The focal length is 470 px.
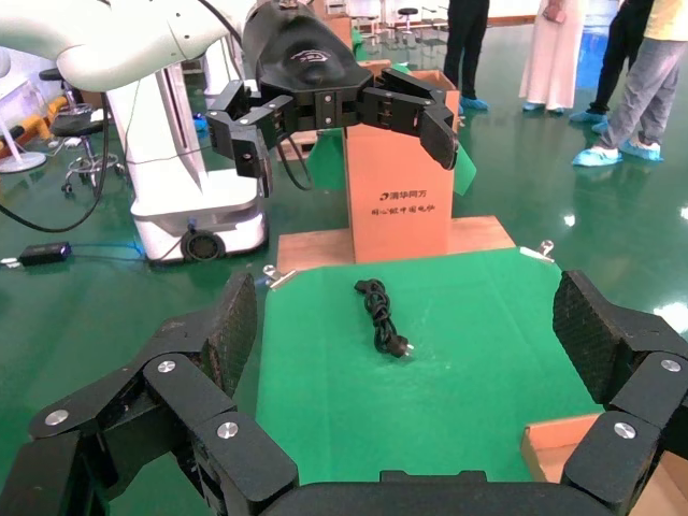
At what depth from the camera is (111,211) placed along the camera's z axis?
295.9cm

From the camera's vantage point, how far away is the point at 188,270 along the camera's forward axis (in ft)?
7.717

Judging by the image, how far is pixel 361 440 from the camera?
0.640m

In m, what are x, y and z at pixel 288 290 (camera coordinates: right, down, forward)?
(-0.108, 0.066, 0.946)

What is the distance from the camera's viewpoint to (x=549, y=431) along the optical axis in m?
0.573

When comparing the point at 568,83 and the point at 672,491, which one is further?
the point at 568,83

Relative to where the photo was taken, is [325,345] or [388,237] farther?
[388,237]

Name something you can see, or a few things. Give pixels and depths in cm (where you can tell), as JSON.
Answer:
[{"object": "power cord", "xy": [380, 311]}, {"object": "tall cardboard carton", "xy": [397, 183], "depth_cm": 175.3}]

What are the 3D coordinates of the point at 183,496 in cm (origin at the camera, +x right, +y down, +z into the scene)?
(-45.4, 67.6, 135.0)

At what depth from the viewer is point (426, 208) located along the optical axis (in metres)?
1.827

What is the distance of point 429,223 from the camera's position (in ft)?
6.121

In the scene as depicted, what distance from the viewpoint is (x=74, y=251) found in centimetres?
259.6

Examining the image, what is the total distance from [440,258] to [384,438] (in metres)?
0.457

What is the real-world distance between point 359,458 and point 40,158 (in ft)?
12.975

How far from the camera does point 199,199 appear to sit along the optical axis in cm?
222.4

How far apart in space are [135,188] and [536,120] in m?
3.067

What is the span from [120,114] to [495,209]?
188.3cm

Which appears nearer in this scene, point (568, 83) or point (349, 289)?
point (349, 289)
